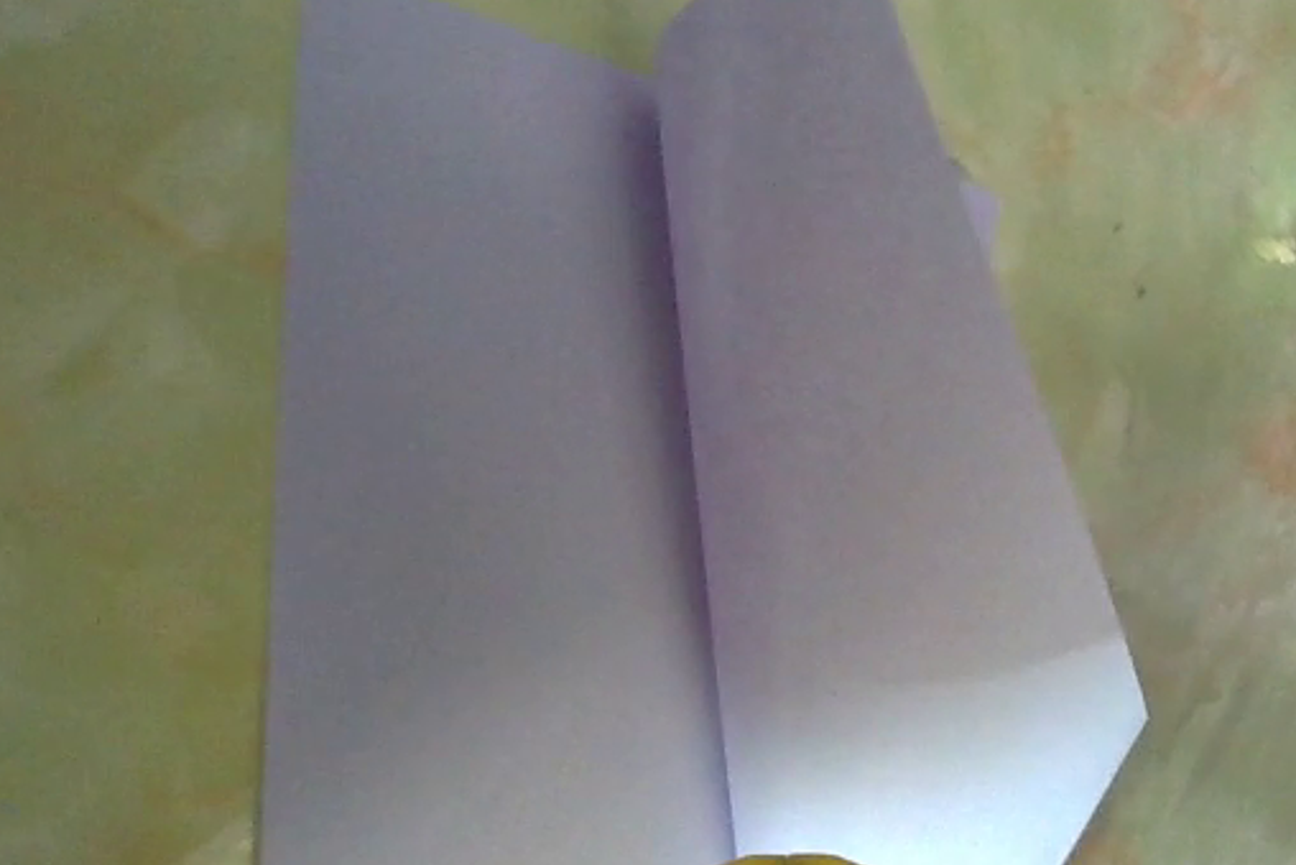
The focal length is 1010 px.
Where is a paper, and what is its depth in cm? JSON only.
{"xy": [539, 621], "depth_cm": 11.2}
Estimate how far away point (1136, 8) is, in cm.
17.6
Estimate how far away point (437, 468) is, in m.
0.100
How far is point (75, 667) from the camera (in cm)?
8.1
